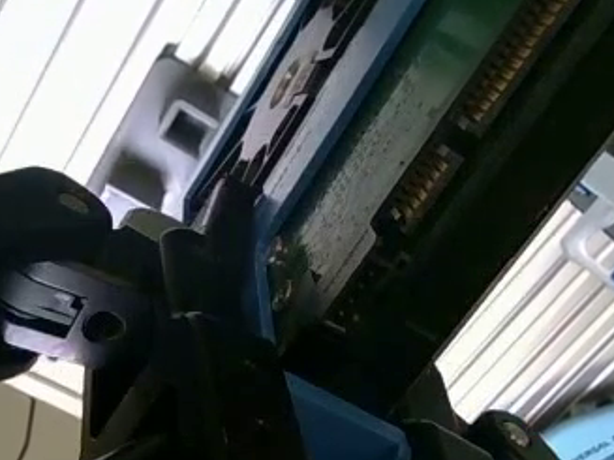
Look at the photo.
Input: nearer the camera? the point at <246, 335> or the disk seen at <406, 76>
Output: the point at <246, 335>
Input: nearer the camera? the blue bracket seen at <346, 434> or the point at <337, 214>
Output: the blue bracket seen at <346, 434>
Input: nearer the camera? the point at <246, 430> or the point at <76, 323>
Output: the point at <246, 430>
